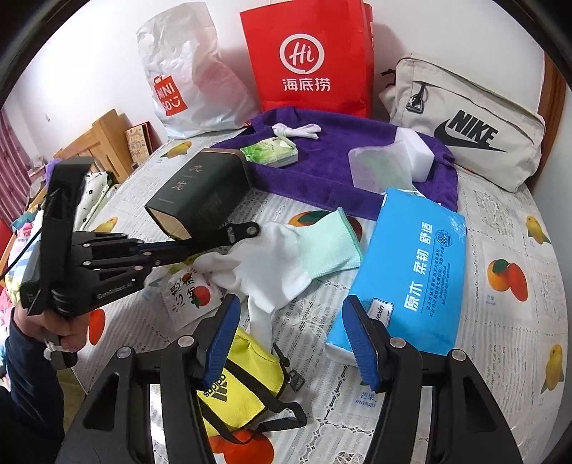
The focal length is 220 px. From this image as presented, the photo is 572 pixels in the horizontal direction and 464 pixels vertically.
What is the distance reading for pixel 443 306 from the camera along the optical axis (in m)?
0.118

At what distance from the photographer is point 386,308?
12.6 cm

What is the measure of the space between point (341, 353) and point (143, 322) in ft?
0.688

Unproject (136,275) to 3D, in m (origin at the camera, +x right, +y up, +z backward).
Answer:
(-0.127, -0.026, -0.147)

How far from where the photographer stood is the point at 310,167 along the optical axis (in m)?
0.306

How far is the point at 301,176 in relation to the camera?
248 millimetres

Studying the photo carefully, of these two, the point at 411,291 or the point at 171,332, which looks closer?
the point at 411,291

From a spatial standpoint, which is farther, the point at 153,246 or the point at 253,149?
the point at 253,149

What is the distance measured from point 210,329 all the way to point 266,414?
11.6cm

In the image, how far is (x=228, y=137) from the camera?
1.375 ft

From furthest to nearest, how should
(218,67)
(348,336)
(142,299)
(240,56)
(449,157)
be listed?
1. (240,56)
2. (218,67)
3. (449,157)
4. (142,299)
5. (348,336)

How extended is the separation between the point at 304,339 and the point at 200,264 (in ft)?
0.409

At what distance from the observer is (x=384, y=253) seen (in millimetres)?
152

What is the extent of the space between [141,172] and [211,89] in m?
0.245

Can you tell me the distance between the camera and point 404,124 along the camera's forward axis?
1.032ft

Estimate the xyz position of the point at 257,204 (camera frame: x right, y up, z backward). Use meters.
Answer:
(-0.043, 0.050, -0.280)

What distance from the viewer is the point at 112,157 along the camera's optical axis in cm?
69.9

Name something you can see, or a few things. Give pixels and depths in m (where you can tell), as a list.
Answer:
- fruit-printed white tablecloth [501, 221]
- purple towel [321, 171]
- grey Nike pouch [464, 125]
- red paper bag [311, 57]: 0.286 m
